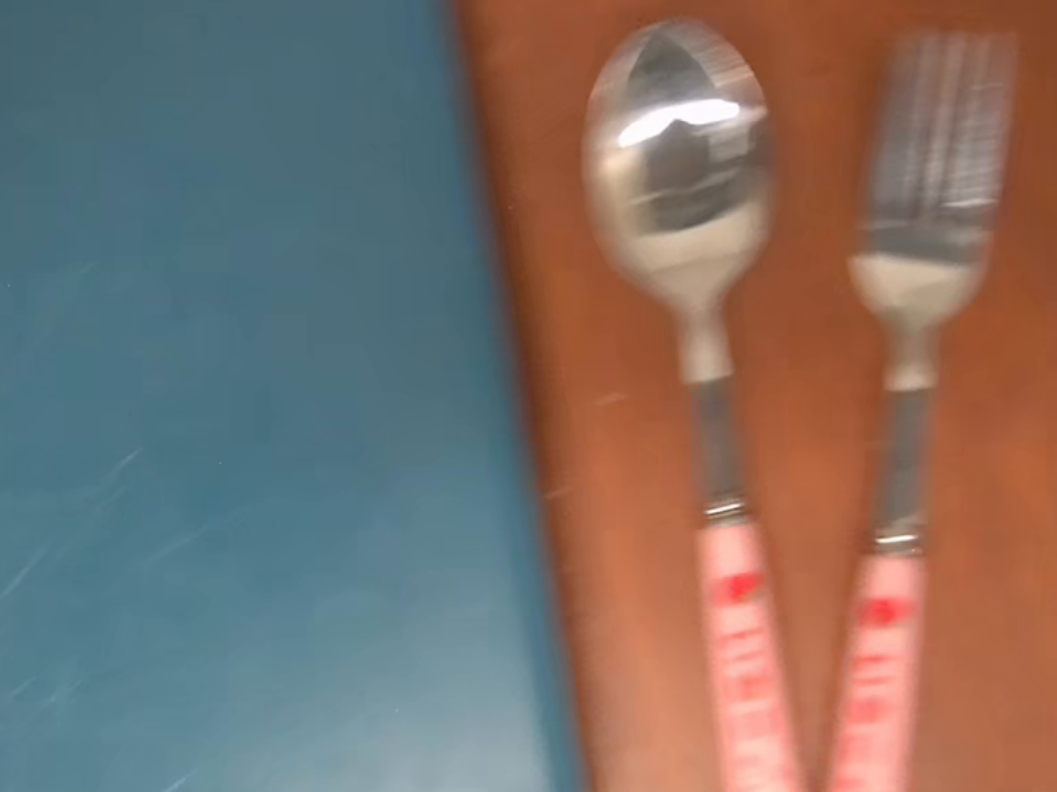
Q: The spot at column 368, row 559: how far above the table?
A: Around 0.0 inches.
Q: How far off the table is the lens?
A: Around 8.0 inches.
